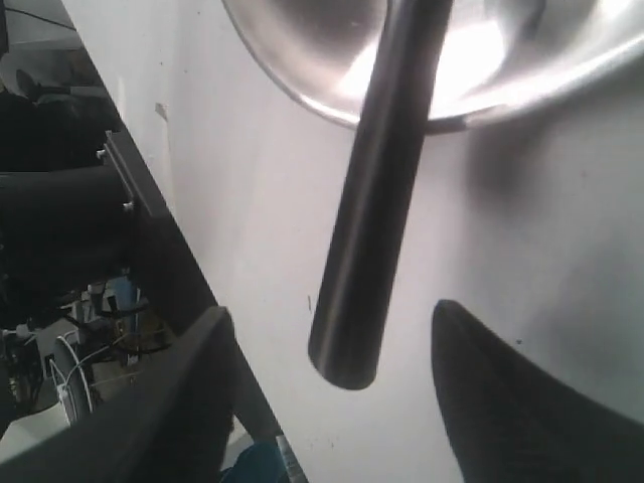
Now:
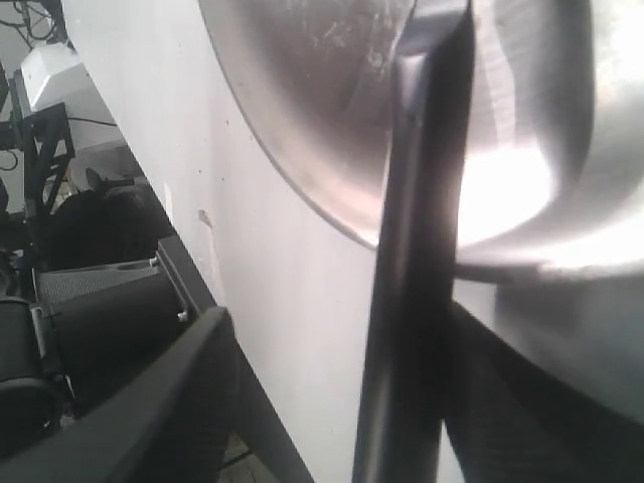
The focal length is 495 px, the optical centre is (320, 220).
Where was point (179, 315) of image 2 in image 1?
[125, 205]
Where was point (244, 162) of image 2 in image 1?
[208, 51]
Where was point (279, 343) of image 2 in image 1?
[223, 227]
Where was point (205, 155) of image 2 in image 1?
[169, 45]
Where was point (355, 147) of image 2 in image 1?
[318, 28]
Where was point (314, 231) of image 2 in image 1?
[269, 115]
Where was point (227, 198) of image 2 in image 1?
[187, 89]
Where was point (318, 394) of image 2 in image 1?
[254, 268]
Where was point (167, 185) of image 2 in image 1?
[122, 79]
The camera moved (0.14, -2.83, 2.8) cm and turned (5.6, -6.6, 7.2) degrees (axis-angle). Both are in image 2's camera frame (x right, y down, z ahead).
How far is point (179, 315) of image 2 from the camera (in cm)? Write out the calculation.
Match in image 1: (125, 205)
Lens distortion: small
Without the rotation = (125, 205) rotated by (-5.6, 6.6, -7.2) degrees = (190, 273)
Shift in y = 273 - 315 = -42 px
Pixels from centre = 273 - 220 = 53 px
Depth = (focal length * move down - pixels from centre * move ahead) / shift = (495 * (-2.83) - 53 * 2.8) / (-42) = (-1400.85 - 148.4) / (-42) = -1549.25 / (-42) = 36.9 cm
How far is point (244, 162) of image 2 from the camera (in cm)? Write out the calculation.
Match in image 1: (208, 51)
Lens distortion: small
Without the rotation = (208, 51) rotated by (-5.6, 6.6, -7.2) degrees = (252, 117)
Shift in y = 117 - 162 = -45 px
Pixels from centre = 117 - 220 = -103 px
Depth = (focal length * move down - pixels from centre * move ahead) / shift = (495 * (-2.83) - (-103) * 2.8) / (-45) = (-1400.85 - (-288.4)) / (-45) = -1112.45 / (-45) = 24.7 cm
